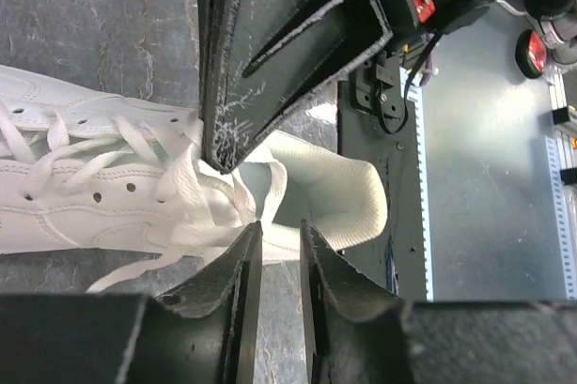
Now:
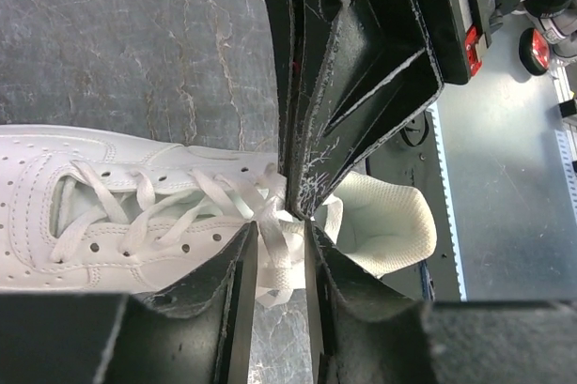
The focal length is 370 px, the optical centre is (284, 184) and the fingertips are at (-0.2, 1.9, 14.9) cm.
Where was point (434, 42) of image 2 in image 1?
out of view
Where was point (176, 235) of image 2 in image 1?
[82, 179]
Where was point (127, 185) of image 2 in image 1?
[39, 124]
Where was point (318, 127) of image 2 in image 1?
[235, 64]
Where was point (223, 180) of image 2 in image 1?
[146, 128]
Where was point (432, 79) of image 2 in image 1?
[375, 23]
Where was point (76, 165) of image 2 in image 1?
out of view
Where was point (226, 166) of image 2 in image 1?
[156, 116]
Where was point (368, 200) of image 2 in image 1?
[320, 174]
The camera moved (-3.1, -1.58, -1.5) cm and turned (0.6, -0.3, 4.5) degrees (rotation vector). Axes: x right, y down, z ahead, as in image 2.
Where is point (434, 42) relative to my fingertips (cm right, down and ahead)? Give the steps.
In image 1: out of view, so can't triangulate
Depth by eye ≈ 13.5 cm
Right of the camera = (x - centre x) * depth / focal length = (434 - 284) * 13.5 / 370 = 5.5 cm
Down from the camera = (y - centre y) * depth / focal length = (42 - 184) * 13.5 / 370 = -5.2 cm
Offset = (right, down, depth) - fingertips = (5.5, -5.2, 13.5) - (-0.2, 1.9, 14.9) = (5.7, -7.1, -1.4) cm
Would closing now pinch that exact spot? no
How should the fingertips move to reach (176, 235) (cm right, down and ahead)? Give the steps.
In image 1: (82, 179)
Lens distortion: small
With the camera's turn undone = (82, 179) rotated by (-0.6, 0.3, -4.5) degrees = (85, 199)
Parallax in x = 85 - 176 = -91 px
Pixels from centre = 85 - 284 = -199 px
Depth = (focal length * move right - pixels from centre * move ahead) / parallax = (370 * (-3.1) - (-199) * (-1.5)) / (-91) = (-1147 - 298.5) / (-91) = -1445.5 / (-91) = 15.9 cm
Right of the camera = (x - centre x) * depth / focal length = (176 - 284) * 15.9 / 370 = -4.6 cm
Down from the camera = (y - centre y) * depth / focal length = (235 - 184) * 15.9 / 370 = 2.2 cm
Offset = (right, down, depth) - fingertips = (-4.6, 2.2, 15.9) - (-0.2, 1.9, 14.9) = (-4.4, 0.3, 1.0) cm
Would closing now pinch that exact spot? maybe
